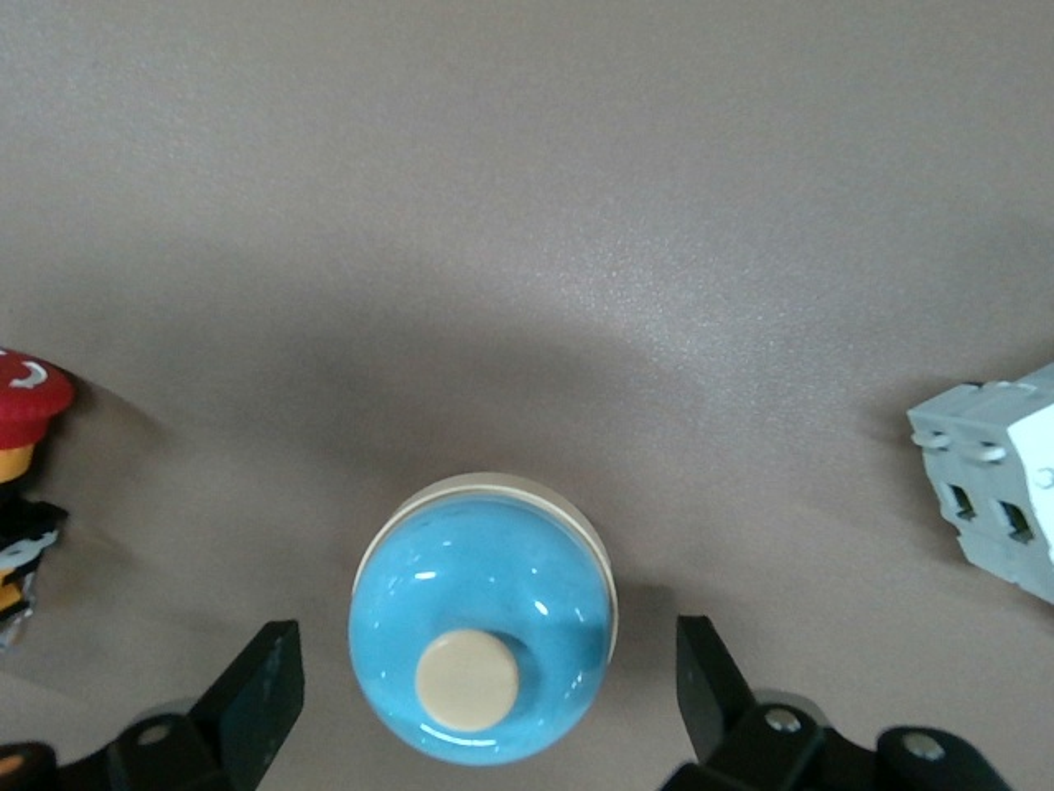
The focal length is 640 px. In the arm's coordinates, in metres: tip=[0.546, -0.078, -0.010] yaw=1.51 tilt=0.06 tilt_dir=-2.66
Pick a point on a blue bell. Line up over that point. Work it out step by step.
Blue bell: pixel (481, 645)
Where the gripper would land: (488, 630)
Offset right in the image ≈ 0.002 m
Offset up in the image ≈ 0.016 m (measured parallel to the ground, though from here the point appears below the landing spot)
Image right, in the arm's axes = (cos(yaw), sin(yaw)) = (cos(1.51), sin(1.51)) = (0.061, 0.998)
Image up, in the arm's axes = (-sin(yaw), cos(yaw)) = (-0.998, 0.061)
Move = offset right × image right + offset up × image up = 0.002 × (0.061, 0.998) + 0.016 × (-0.998, 0.061) = (-0.016, 0.003) m
Target = tip + move = (0.546, -0.078) + (-0.016, 0.003) = (0.530, -0.075) m
Length of the move = √((-0.016)² + 0.003²) = 0.016 m
Lined up before moving (within 0.02 m)? 0.016 < 0.02, so yes
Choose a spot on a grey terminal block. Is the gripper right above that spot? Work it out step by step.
Grey terminal block: pixel (997, 478)
Where the gripper would land: (488, 630)
Offset right in the image ≈ 0.106 m
Offset up in the image ≈ 0.045 m
Image right, in the arm's axes = (cos(yaw), sin(yaw)) = (cos(1.51), sin(1.51)) = (0.061, 0.998)
Image up, in the arm's axes = (-sin(yaw), cos(yaw)) = (-0.998, 0.061)
Move = offset right × image right + offset up × image up = 0.106 × (0.061, 0.998) + 0.045 × (-0.998, 0.061) = (-0.038, 0.109) m
Target = tip + move = (0.546, -0.078) + (-0.038, 0.109) = (0.508, 0.031) m
Length of the move = √((-0.038)² + 0.109²) = 0.115 m
Lined up (within 0.02 m)? 0.115 ≥ 0.02, so no
